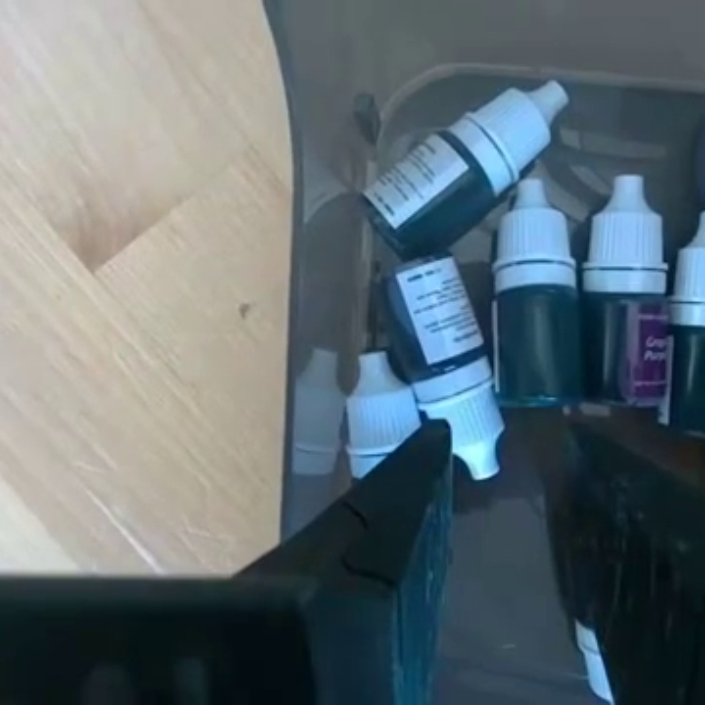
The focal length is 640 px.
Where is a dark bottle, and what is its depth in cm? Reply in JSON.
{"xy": [437, 192], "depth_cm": 13.0}
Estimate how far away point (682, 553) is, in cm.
6.3
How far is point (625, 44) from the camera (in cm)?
14.6
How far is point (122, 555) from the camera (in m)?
0.150
